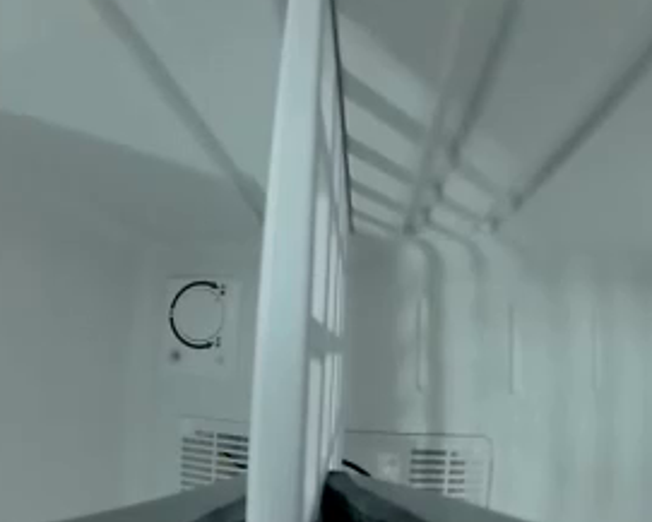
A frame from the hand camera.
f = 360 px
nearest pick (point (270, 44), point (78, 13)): point (78, 13)
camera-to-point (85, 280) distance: 18.9 cm
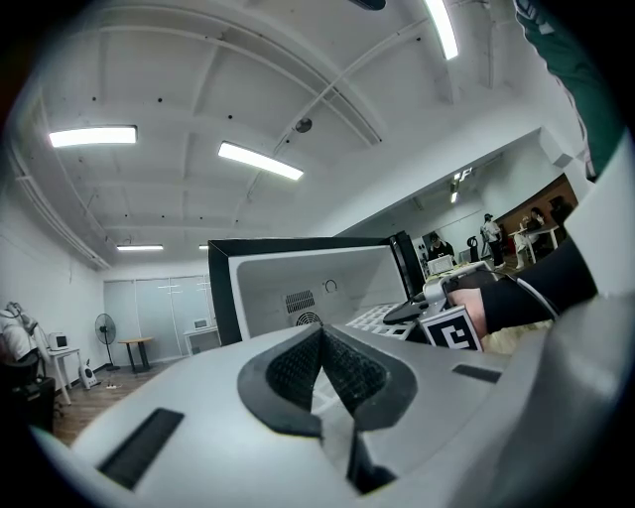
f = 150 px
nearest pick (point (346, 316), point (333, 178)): point (346, 316)
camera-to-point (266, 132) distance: 199.2 cm
